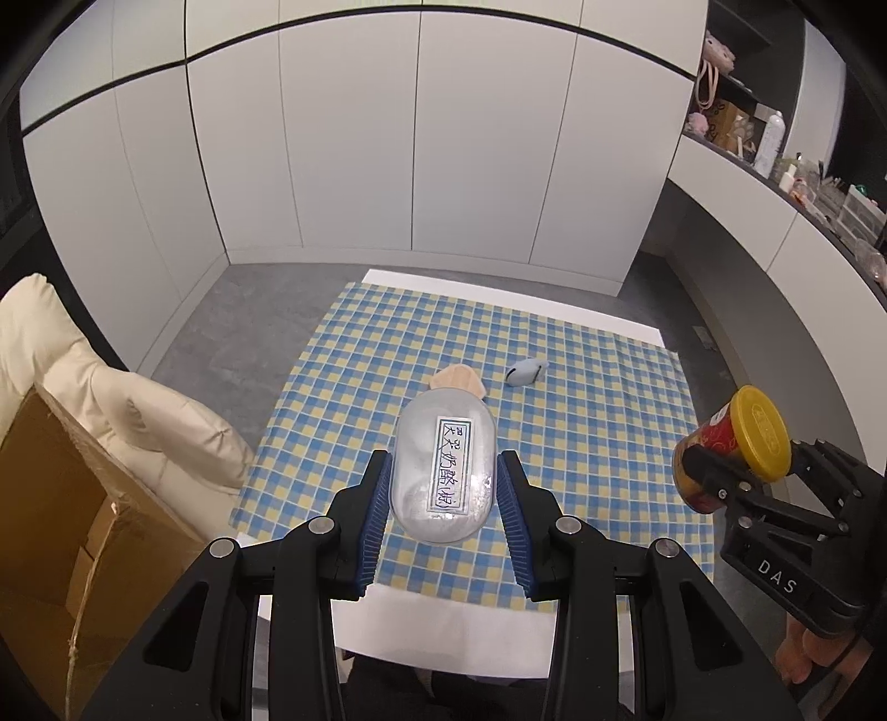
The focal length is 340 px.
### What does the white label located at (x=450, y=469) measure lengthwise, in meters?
0.03 m

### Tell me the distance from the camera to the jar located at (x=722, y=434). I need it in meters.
0.13 m

